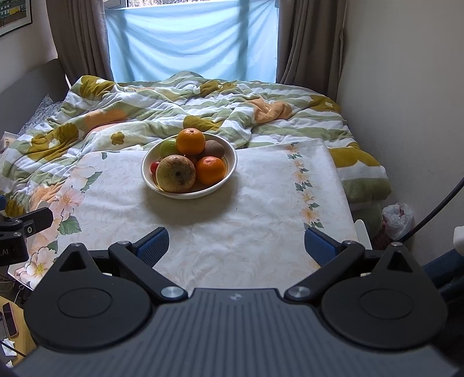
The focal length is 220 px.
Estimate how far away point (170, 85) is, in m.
1.18
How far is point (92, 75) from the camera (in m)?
1.22
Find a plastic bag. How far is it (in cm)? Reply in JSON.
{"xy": [397, 215], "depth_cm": 64.8}
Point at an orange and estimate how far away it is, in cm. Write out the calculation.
Position in the image: (190, 140)
Opposite edges: (176, 141), (205, 141)
Apparent size = 205 − 176 = 29 px
Physical size ≈ 5.6 cm
Distance from the camera = focal length × physical size / apparent size = 220 × 5.6 / 29 = 42.5 cm
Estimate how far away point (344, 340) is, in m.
0.04
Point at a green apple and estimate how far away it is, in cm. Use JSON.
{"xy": [168, 146], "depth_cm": 42.2}
